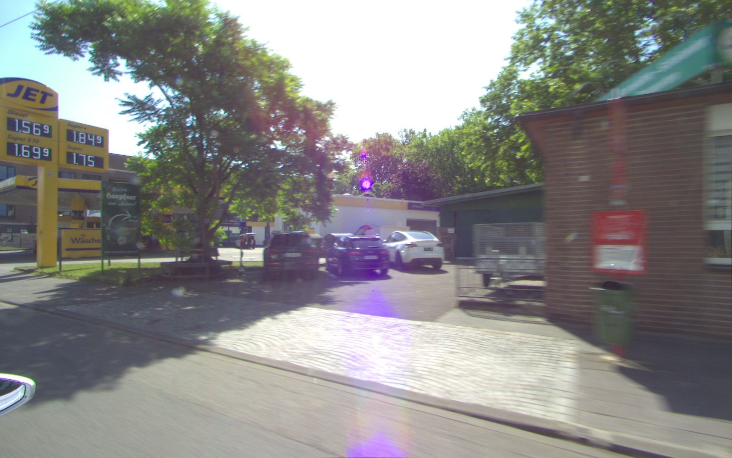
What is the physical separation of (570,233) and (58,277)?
16.6 meters

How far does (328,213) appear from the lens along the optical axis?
16.0 m

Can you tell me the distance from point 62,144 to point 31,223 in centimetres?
6359

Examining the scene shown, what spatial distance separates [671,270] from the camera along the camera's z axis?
5530 millimetres

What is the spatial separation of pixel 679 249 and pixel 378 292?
20.1 ft

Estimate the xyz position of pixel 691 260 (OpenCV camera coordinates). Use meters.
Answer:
(4.69, 0.35, 5.41)

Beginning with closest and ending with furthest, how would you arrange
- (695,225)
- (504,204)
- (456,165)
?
(695,225) → (504,204) → (456,165)

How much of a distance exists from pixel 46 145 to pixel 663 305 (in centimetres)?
2241

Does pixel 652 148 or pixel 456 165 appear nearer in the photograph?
pixel 652 148

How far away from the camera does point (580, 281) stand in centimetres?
613

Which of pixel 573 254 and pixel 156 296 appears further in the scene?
pixel 156 296

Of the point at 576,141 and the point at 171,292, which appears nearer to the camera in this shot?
the point at 576,141

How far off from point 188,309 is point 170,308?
1.60ft

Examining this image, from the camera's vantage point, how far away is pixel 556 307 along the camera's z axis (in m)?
6.31

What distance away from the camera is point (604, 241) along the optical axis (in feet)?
15.5

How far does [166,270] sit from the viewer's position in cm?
1468

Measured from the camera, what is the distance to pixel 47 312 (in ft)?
25.5

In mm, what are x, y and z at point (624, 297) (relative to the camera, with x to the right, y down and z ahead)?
(2983, 686, 4324)

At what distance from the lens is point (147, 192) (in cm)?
1521

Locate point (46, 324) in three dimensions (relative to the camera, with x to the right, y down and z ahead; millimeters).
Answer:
(-5559, 1480, 6508)

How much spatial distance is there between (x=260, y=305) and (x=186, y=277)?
582 cm

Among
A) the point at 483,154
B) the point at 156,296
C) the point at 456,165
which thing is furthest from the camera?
the point at 456,165

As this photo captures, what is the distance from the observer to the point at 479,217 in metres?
20.9
